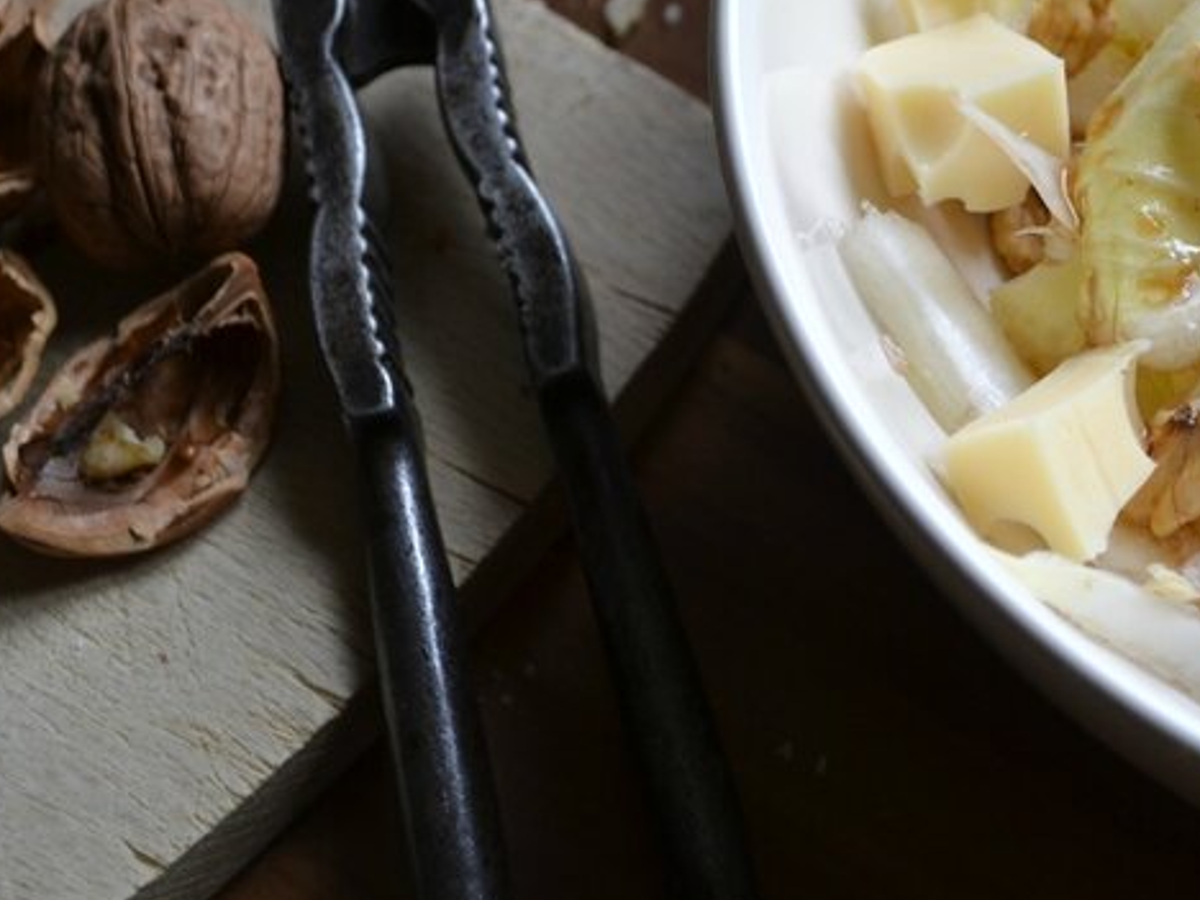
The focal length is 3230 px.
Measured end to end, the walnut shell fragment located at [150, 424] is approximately 4 cm.
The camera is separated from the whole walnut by 40 cm.
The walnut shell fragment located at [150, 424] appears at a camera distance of 40 cm.
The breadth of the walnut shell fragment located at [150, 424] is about 3 cm.
